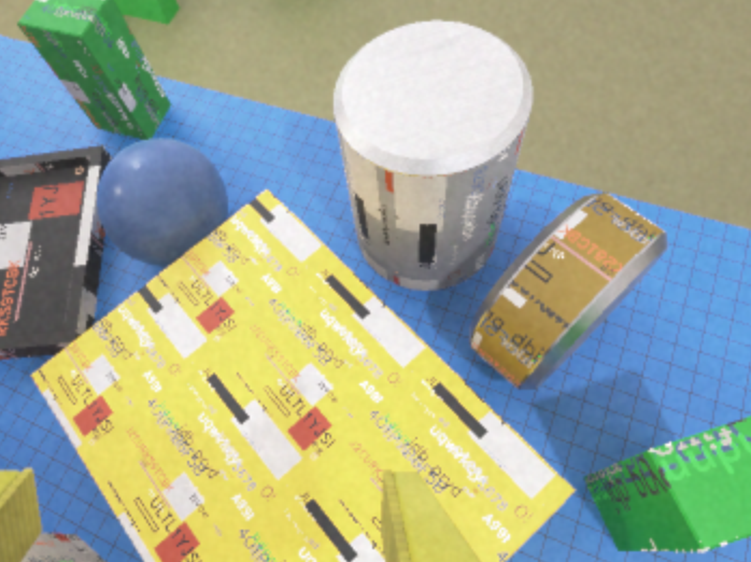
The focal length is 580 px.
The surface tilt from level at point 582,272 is 12°.
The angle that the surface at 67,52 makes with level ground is 90°.
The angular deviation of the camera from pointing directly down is 25°.
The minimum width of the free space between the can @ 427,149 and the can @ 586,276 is 2.4 centimetres.
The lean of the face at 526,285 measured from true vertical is 56°.
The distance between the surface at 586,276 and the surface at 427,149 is 7.2 centimetres.
